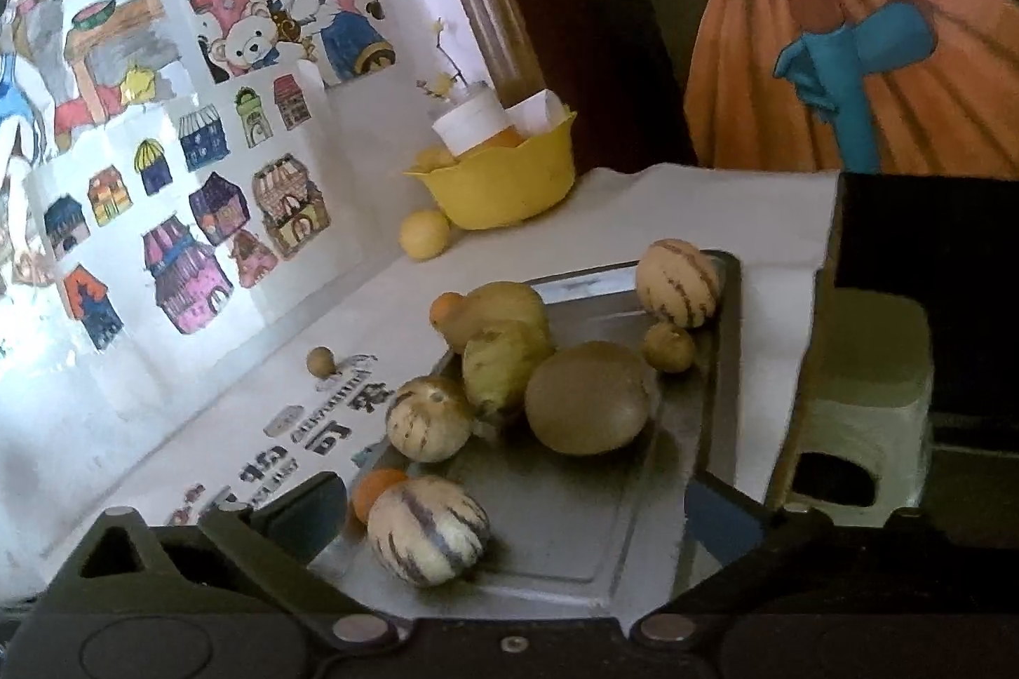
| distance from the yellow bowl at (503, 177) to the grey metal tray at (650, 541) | 43.5 centimeters |
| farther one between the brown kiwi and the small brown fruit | The small brown fruit |
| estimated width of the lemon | 6.3 centimeters |
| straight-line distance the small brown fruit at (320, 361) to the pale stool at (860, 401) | 62.1 centimeters |
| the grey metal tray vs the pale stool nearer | The grey metal tray |
